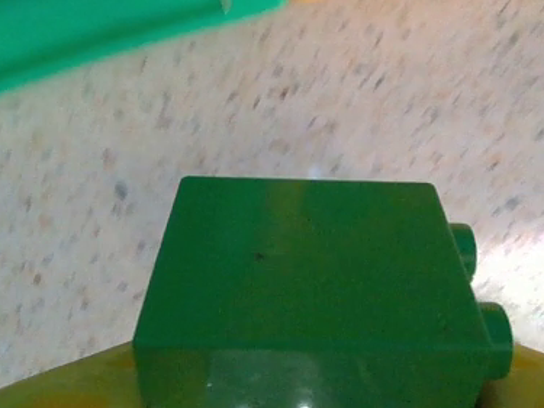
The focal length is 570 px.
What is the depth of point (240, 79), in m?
0.181
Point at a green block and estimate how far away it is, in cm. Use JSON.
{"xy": [316, 344], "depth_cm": 6.5}
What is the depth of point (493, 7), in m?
0.188
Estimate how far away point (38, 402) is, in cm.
6.7
